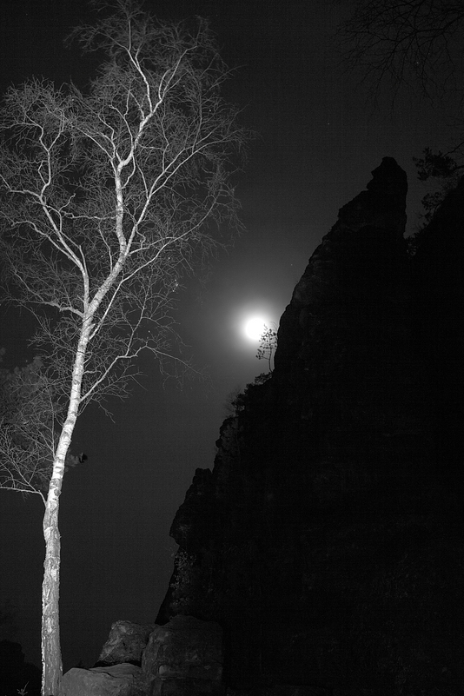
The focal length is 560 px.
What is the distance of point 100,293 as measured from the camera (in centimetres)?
1191

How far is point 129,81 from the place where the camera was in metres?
13.0

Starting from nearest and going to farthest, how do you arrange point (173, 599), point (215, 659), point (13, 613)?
1. point (215, 659)
2. point (173, 599)
3. point (13, 613)

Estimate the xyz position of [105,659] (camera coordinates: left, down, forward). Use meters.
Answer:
(1.91, 4.69, 8.25)

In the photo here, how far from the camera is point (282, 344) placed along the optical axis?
42.2 feet

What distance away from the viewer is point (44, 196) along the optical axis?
12.5m

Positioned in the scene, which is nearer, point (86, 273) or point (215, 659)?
point (215, 659)

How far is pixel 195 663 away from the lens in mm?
6785

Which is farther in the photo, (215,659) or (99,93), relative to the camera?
(99,93)

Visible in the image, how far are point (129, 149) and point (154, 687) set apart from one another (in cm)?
1106

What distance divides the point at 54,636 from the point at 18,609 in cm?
823

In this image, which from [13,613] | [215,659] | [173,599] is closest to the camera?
[215,659]

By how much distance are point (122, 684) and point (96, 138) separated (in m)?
11.0

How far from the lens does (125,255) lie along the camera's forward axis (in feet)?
40.4

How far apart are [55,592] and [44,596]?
0.60 feet

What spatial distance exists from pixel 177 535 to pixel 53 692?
541cm

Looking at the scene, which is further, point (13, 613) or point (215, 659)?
point (13, 613)

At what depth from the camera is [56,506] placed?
981 cm

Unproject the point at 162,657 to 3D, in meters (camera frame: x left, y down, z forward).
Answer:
(0.88, 3.89, 6.90)

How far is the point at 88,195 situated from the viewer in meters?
12.8

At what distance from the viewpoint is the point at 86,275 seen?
1212 centimetres

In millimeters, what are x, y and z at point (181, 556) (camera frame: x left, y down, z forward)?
(1193, 4881, 12955)

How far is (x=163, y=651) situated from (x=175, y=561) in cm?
643
